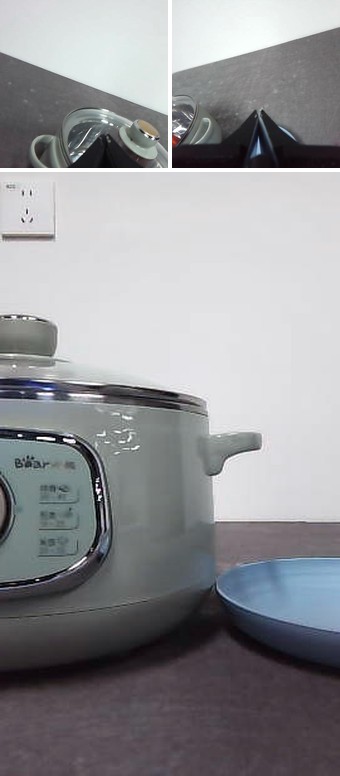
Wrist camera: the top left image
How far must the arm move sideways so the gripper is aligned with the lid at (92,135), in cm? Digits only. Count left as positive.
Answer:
2.4
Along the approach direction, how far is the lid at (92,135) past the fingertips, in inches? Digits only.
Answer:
9.5
